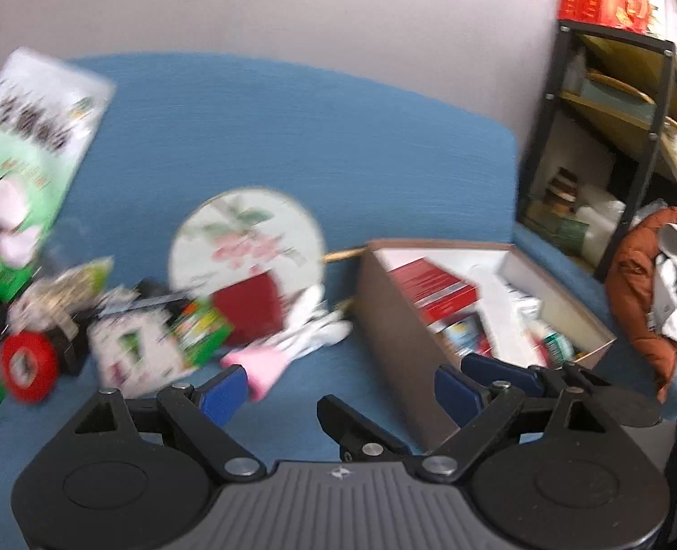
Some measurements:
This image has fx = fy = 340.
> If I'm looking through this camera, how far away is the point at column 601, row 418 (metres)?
0.065 m
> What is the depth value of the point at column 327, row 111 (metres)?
0.399 m
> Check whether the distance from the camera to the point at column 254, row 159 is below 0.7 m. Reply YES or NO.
YES
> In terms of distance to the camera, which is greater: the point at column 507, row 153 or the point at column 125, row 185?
The point at column 507, row 153
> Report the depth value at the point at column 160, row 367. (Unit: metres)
0.298 m
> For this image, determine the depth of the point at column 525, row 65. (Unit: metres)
0.535 m
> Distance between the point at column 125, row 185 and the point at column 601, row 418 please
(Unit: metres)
0.434 m
